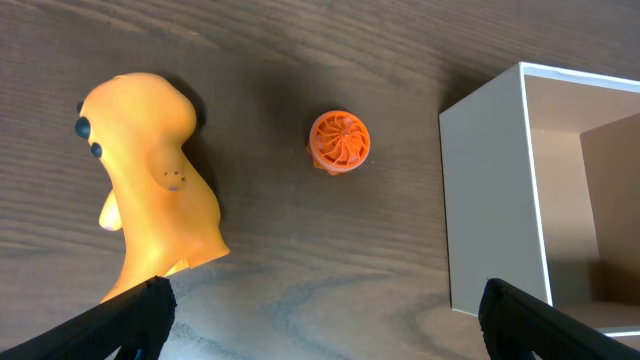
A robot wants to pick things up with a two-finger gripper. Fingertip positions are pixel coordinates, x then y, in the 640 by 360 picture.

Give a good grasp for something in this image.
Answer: [[304, 117], [365, 175]]

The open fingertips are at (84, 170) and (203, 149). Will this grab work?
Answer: Yes

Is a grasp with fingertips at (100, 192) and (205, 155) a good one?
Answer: Yes

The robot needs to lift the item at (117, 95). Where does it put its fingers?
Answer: [[92, 186], [214, 161]]

